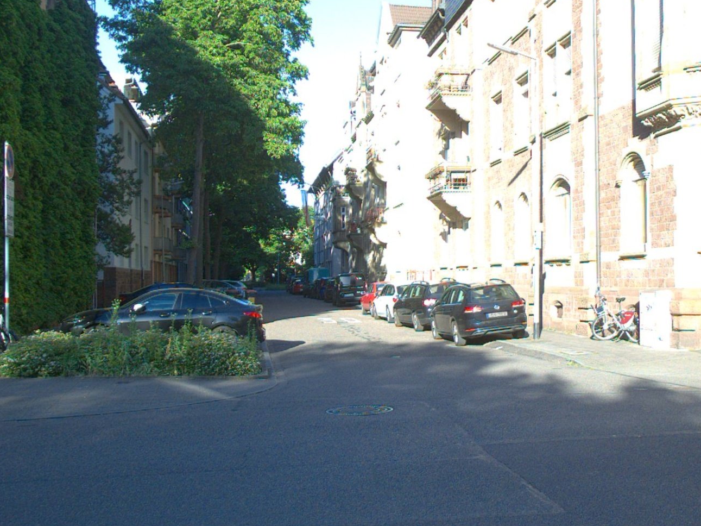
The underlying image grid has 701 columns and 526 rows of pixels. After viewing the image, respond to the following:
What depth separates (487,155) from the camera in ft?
104

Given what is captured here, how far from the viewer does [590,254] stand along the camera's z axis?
69.8ft

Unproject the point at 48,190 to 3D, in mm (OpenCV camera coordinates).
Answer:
(-9258, -2130, 27730)

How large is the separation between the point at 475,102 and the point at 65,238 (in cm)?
1514

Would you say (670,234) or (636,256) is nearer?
(670,234)

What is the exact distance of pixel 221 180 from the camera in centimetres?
5325

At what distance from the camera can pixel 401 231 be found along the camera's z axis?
49.9 metres

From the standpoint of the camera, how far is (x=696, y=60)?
55.4ft

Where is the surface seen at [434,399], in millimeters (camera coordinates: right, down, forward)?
(1013, 1573, 10560)

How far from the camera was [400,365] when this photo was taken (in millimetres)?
16089

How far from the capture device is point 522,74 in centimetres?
2765

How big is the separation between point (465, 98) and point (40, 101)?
15005 mm

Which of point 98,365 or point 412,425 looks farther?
point 98,365

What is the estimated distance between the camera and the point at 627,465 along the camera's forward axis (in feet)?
22.1

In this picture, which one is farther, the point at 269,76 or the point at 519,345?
the point at 269,76

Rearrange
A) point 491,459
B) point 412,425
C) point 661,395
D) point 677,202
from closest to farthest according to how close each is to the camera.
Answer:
point 491,459, point 412,425, point 661,395, point 677,202

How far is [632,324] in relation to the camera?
1881cm

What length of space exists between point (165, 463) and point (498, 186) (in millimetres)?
24406

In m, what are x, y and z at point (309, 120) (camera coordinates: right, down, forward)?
(-1.68, -5.64, 36.68)

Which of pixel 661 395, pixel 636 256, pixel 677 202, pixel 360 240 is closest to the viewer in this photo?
pixel 661 395

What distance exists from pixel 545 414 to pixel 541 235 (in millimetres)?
16667

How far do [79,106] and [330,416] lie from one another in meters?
24.9

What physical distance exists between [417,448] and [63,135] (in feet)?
83.9
